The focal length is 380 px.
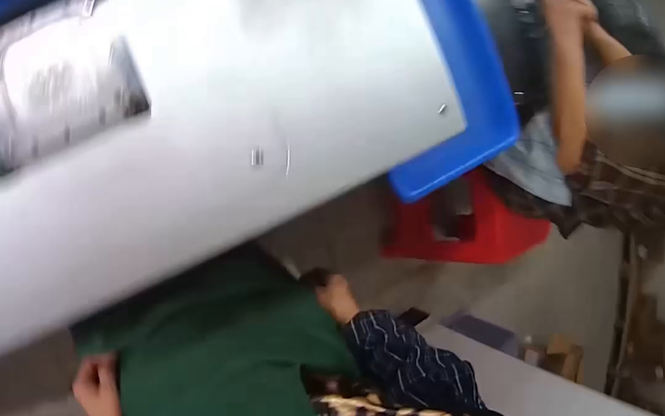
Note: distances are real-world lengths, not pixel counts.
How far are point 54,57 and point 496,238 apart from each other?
0.952 meters

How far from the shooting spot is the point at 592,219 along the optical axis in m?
0.641

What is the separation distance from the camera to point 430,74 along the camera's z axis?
10.32 inches

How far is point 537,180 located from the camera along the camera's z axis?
0.691 meters

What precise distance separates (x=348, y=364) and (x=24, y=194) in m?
0.339

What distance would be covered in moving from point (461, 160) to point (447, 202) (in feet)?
4.397

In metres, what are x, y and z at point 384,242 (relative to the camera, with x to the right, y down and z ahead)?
(0.177, 0.114, 1.265)

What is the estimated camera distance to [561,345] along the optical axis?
1.597 metres

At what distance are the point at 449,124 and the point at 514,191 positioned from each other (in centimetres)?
57.3

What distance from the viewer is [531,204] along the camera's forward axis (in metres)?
0.730

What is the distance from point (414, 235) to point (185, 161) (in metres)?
0.909

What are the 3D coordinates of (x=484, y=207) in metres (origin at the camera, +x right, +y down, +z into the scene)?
(0.373, -0.001, 0.871)

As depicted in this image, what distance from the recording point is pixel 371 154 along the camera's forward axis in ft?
0.782

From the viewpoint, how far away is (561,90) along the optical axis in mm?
507

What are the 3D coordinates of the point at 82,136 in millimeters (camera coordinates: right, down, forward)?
(-128, -39, 164)

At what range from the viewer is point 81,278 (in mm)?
160

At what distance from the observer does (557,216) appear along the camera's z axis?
2.256 ft
